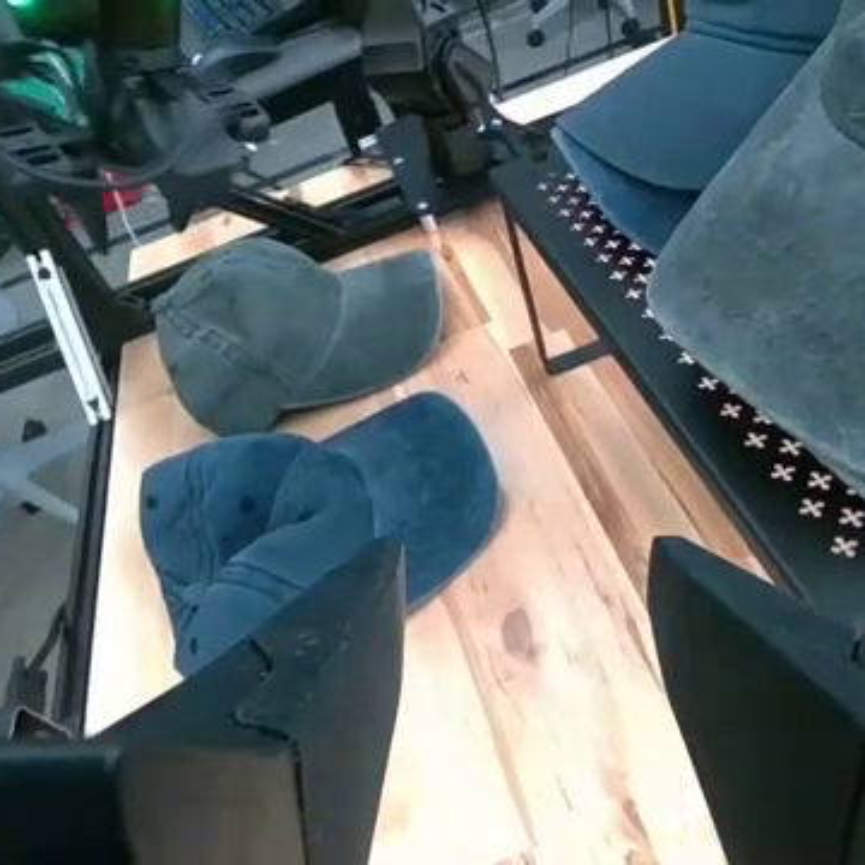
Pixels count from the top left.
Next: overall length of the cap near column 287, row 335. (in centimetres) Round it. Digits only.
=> 21
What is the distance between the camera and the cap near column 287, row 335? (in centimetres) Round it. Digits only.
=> 57
